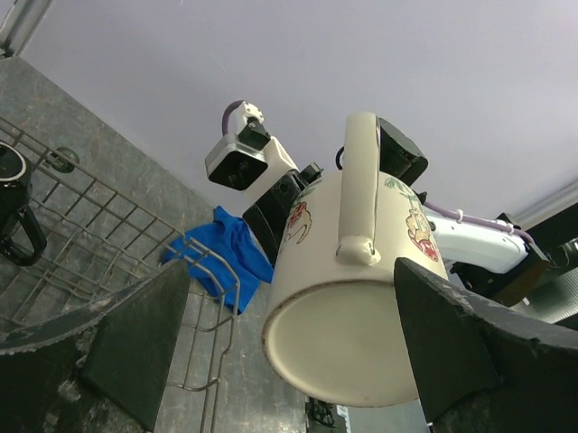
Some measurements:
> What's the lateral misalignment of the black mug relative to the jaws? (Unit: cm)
25.9 cm to the left
